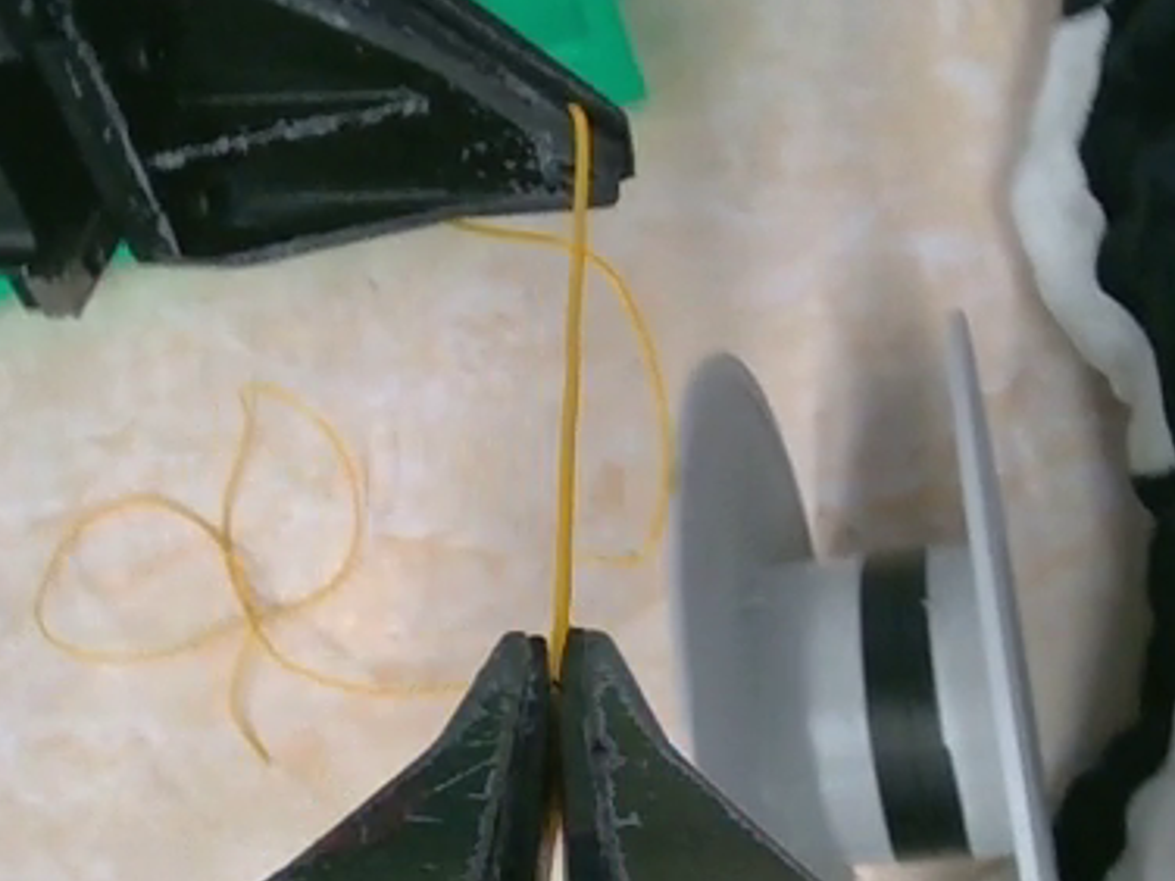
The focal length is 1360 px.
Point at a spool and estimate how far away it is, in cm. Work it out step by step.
Pixel: (854, 657)
Opposite edges: (686, 675), (1016, 625)
Size in the image = √((1016 − 686)² + (675 − 625)²) = 334 px
Real size ≈ 7.3 cm
Distance from the camera = focal length × real size / size in the image = 1360 × 7.3 / 334 = 29.7 cm
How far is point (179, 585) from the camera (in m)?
0.55
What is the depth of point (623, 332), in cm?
49.6
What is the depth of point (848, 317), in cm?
47.1
